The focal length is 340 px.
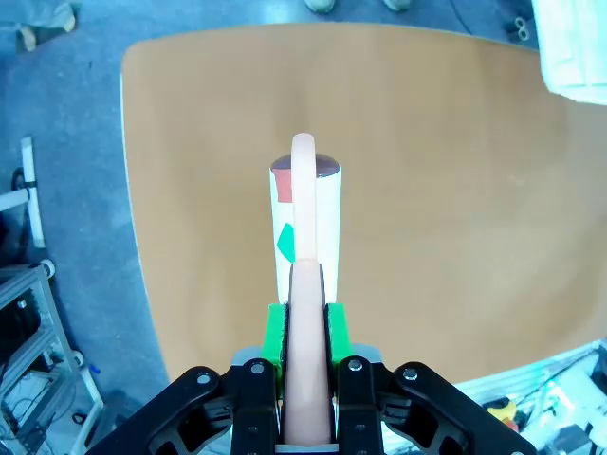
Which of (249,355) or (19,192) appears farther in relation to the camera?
(19,192)

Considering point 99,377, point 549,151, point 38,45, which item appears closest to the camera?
point 549,151

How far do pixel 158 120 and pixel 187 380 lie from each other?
1.350ft

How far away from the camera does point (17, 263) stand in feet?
4.245

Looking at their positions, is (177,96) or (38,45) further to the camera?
(38,45)

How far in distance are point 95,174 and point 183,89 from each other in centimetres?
107.1

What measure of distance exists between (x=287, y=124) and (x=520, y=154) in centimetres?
35.9

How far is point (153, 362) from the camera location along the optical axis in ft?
4.787

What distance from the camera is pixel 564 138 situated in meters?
0.448

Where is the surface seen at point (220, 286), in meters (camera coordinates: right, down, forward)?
(-0.119, 0.078, 0.481)

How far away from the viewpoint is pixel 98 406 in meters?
1.464

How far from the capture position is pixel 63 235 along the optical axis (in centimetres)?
127.6

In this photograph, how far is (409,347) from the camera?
0.528m

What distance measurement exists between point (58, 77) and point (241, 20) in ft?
2.708

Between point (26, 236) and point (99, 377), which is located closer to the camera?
point (26, 236)

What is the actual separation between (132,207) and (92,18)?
1.229 meters

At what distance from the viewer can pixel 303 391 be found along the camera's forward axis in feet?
0.329

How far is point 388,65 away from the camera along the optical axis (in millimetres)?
415

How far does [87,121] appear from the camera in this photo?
116.3cm

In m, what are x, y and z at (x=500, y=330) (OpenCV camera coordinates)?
(0.356, 0.176, 0.534)

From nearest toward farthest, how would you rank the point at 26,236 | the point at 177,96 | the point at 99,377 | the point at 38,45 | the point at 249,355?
the point at 249,355 < the point at 177,96 < the point at 38,45 < the point at 26,236 < the point at 99,377

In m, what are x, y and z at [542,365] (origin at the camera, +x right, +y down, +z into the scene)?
(0.622, 0.346, 0.695)

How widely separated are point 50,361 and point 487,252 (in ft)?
6.231
